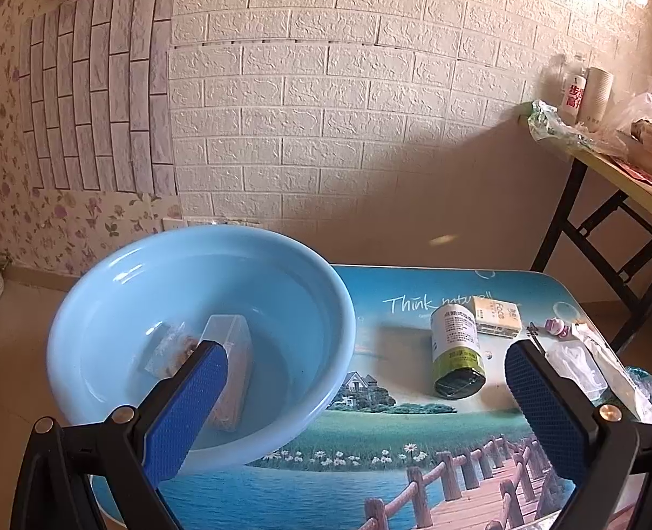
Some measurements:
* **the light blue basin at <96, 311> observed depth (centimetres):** 25.6
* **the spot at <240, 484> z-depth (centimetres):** 21.4
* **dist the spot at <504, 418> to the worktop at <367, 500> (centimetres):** 15.4
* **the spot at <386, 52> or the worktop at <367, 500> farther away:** spot at <386, 52>
